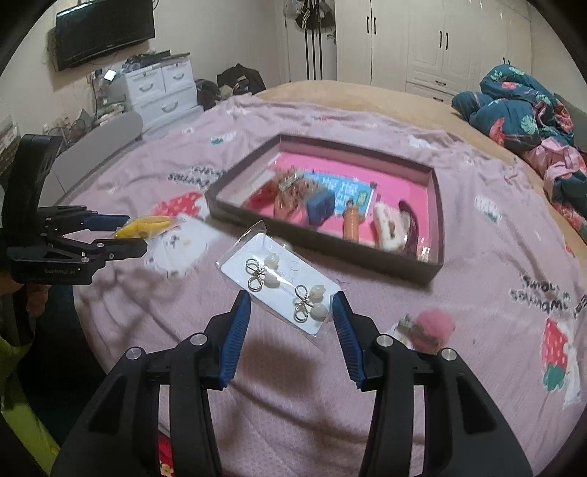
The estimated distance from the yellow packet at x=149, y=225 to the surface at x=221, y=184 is 15.5 cm.
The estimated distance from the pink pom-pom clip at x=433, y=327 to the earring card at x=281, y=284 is 13.9 cm.
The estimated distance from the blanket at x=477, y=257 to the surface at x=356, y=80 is 260.7 cm.
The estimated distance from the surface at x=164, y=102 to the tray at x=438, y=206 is 157.7 cm.
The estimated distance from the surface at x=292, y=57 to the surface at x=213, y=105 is 201.0 cm.
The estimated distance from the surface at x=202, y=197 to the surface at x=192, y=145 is 23.3 cm.
